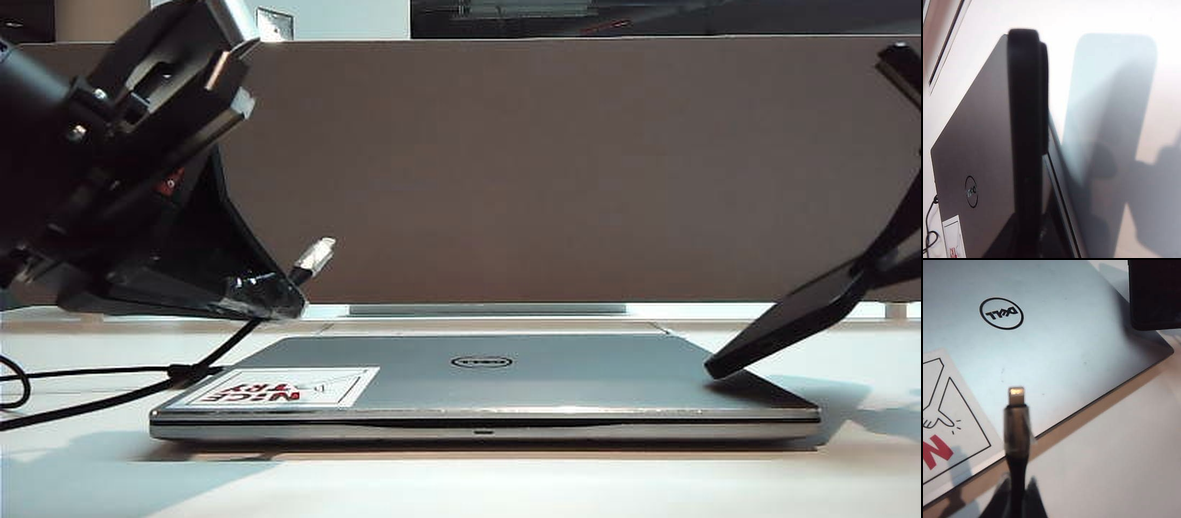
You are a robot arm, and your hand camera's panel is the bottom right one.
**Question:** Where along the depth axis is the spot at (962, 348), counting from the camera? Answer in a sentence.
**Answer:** Looking through the camera, the spot at (962, 348) is about 19.0 cm away.

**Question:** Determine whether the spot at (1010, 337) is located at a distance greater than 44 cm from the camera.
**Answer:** No

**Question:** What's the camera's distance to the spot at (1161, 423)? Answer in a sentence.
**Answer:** From the lens, the spot at (1161, 423) is about 24.8 cm away.

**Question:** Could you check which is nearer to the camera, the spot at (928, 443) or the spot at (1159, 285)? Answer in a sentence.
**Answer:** In this photo, of the spot at (928, 443) and the spot at (1159, 285), the one closer to the camera is the spot at (928, 443).

